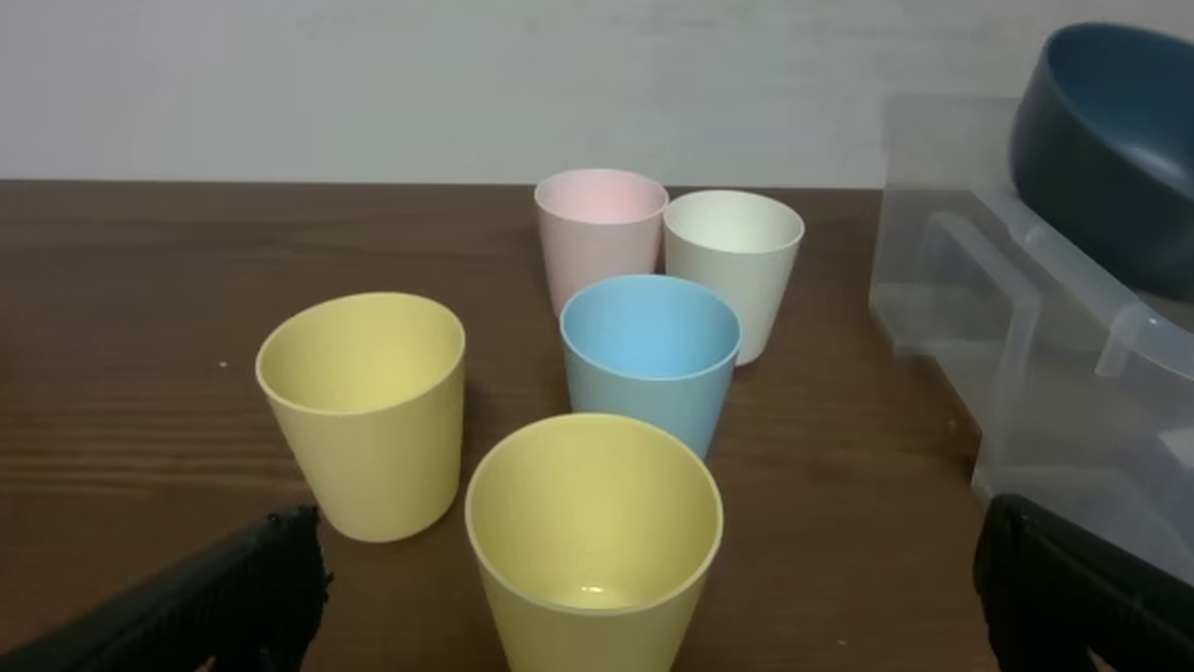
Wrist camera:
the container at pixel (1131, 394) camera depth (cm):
24
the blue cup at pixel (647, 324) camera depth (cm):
32
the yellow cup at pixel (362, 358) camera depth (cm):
29
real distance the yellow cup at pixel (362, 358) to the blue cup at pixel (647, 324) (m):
0.13
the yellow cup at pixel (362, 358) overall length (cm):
10
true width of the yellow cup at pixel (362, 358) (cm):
7
